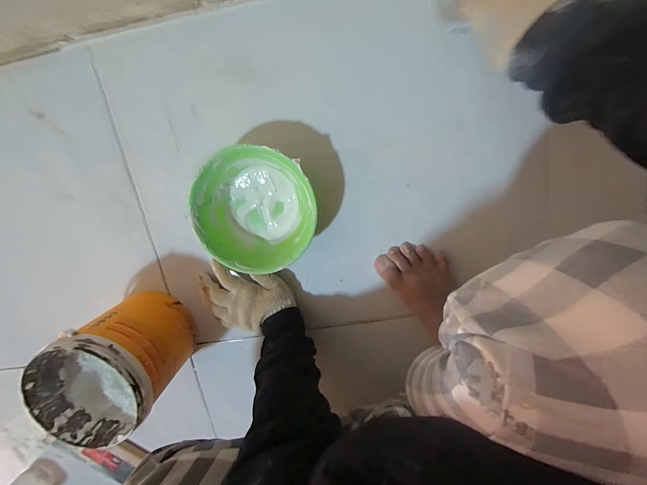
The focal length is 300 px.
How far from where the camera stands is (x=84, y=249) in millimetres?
1157

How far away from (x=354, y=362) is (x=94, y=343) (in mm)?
364

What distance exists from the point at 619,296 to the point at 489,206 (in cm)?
34.8

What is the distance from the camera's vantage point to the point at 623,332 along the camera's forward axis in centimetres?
11.7

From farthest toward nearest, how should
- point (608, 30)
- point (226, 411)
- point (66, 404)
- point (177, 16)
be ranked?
point (226, 411), point (66, 404), point (177, 16), point (608, 30)

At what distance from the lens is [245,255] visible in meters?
0.442

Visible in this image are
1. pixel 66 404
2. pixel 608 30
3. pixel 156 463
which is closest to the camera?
pixel 608 30

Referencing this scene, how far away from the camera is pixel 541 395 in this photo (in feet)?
0.467

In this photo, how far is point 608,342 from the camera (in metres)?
0.120

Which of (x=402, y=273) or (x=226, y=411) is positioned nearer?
(x=402, y=273)

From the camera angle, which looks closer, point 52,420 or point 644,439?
point 644,439

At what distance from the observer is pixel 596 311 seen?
12.8cm

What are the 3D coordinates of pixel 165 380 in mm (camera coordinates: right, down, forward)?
(-237, 208, 455)

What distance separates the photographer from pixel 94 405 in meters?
0.446

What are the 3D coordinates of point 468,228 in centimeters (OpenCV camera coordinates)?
(21.6, -2.1, 45.0)

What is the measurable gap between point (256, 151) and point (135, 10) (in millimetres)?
214

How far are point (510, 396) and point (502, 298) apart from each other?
0.052 m

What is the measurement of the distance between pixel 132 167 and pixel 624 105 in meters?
0.575

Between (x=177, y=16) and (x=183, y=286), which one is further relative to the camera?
(x=183, y=286)

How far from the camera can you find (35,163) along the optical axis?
23.59 inches

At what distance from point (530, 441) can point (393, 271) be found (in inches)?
12.32

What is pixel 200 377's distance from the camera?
0.562 metres

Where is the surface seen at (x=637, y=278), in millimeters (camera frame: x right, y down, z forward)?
(129, 15, 124)
